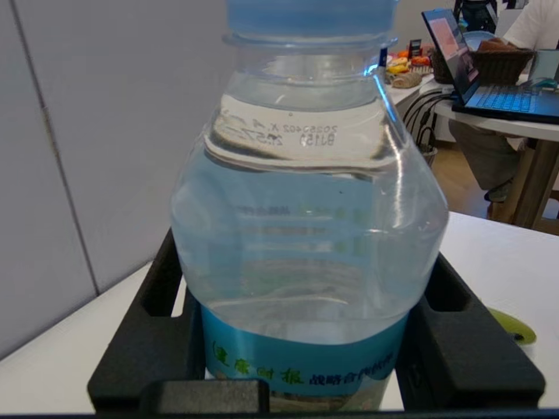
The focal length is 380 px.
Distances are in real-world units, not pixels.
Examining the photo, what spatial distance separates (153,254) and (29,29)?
268mm

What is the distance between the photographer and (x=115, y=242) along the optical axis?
406mm

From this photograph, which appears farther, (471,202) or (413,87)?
(471,202)

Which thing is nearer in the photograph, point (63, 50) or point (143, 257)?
point (63, 50)

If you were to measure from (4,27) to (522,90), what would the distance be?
1280 millimetres

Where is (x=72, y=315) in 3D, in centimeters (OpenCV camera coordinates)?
(-21.3, 10.9, 37.4)

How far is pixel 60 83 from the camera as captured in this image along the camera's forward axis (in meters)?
0.313

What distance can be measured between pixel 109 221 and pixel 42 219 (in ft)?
0.238

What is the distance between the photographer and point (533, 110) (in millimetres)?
920

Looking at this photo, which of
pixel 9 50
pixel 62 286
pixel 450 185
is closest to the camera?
pixel 9 50

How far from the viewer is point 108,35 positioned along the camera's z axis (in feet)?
1.111

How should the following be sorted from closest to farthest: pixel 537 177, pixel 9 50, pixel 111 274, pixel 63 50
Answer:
pixel 9 50 → pixel 63 50 → pixel 111 274 → pixel 537 177

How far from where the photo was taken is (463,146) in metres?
1.760

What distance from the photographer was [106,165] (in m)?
0.371

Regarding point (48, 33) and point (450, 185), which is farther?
point (450, 185)

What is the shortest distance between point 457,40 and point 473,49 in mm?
195

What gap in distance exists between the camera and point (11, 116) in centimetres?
28.7

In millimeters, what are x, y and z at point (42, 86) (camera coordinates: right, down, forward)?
(-196, -102, 302)

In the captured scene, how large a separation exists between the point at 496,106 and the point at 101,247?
0.959 meters

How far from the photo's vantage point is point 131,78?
371 mm

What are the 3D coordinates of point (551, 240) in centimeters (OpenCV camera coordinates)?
(35.2, 4.0, 49.6)

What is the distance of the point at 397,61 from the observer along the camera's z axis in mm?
1740

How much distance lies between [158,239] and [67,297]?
0.125 metres
